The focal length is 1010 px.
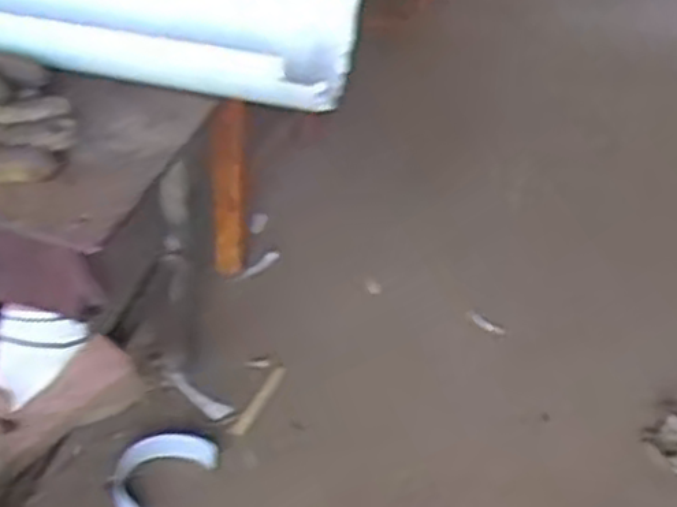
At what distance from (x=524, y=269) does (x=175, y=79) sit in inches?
48.15

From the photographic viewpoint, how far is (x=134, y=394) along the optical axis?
1021 millimetres

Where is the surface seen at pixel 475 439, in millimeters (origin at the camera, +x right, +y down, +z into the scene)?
(176, 241, 1322)

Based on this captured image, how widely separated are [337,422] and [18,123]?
2.684 ft

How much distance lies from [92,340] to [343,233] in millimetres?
693

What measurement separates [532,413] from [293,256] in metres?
0.442

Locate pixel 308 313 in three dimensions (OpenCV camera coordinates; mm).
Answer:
(-43, 85, 1436)

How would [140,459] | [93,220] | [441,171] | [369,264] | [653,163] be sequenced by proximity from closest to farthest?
[93,220]
[140,459]
[369,264]
[441,171]
[653,163]

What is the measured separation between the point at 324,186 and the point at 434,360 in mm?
540

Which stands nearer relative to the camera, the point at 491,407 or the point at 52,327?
the point at 52,327

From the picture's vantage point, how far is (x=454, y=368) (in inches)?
55.25

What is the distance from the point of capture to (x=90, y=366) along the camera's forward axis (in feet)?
3.278

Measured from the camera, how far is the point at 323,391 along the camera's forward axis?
134.4 cm

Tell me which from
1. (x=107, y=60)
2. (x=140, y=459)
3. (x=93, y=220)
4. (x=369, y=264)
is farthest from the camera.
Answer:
(x=369, y=264)

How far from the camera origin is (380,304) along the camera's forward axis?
1.526 metres

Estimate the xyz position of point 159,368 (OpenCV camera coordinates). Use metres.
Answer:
(-0.237, 0.152, 1.332)

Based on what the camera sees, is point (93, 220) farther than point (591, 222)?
No

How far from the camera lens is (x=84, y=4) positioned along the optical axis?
2.436 ft

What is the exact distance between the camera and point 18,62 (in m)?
0.616

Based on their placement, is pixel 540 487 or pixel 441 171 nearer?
pixel 540 487

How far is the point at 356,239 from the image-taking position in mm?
1628

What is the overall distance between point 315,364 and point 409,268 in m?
0.311

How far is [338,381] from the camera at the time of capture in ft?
4.464
